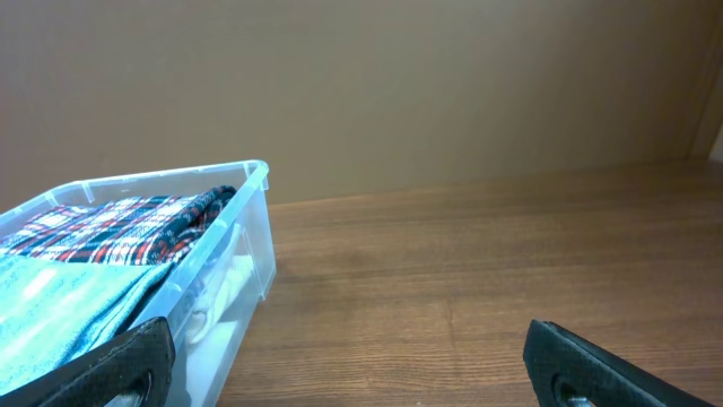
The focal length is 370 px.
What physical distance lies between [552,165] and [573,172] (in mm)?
38

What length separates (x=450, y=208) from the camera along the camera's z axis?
0.557 metres

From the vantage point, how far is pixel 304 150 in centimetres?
60.0

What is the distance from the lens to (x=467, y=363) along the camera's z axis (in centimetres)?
30.6

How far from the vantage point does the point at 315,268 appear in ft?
1.510

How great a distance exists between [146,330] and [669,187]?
2.203 ft

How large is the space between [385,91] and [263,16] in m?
0.201

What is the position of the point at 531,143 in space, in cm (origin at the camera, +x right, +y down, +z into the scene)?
(27.9, -9.5, 58.8)

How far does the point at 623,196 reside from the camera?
0.521m

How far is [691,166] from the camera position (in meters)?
0.576

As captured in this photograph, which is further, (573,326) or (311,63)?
(311,63)

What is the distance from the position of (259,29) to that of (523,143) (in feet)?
1.438

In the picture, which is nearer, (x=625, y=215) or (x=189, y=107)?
(x=625, y=215)

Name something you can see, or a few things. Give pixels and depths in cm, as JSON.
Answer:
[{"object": "container", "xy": [243, 242], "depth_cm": 35.1}]

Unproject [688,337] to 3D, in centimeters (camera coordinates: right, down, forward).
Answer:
(27.2, 11.1, 30.0)

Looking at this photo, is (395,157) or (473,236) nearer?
(473,236)

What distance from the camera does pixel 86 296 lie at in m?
0.229

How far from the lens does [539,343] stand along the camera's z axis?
9.0cm
